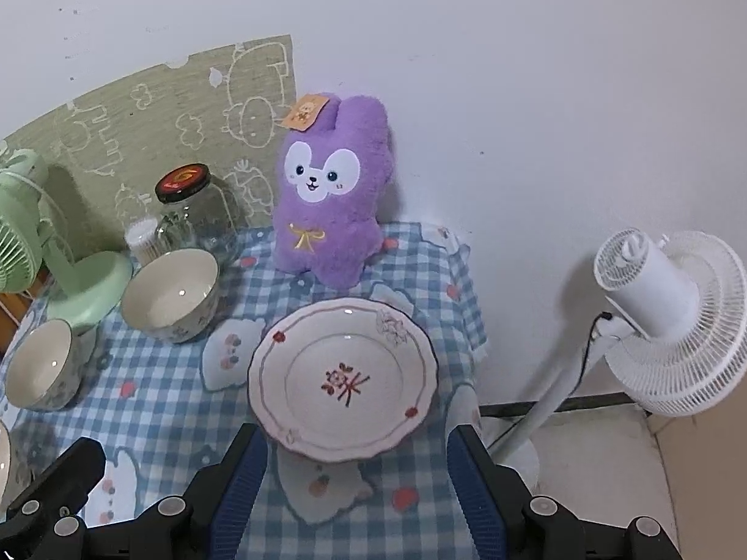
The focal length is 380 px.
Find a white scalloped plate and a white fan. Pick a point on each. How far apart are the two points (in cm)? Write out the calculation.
White scalloped plate: at (343, 376), depth: about 37.2 cm
White fan: at (680, 340), depth: about 37.4 cm
Gap in the image plane: about 45.7 cm
Depth gap = 37.4 - 37.2 = 0.2 cm
Straight-line distance = sqrt(gap in the image plane^2 + depth gap^2) = sqrt(45.7^2 + 0.2^2) = 45.7 cm
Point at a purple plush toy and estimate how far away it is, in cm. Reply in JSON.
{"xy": [336, 166], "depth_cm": 36.3}
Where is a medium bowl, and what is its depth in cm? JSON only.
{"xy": [170, 299], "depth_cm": 42.0}
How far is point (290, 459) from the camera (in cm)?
32.8
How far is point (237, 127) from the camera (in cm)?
40.3
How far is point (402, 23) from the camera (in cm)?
30.0
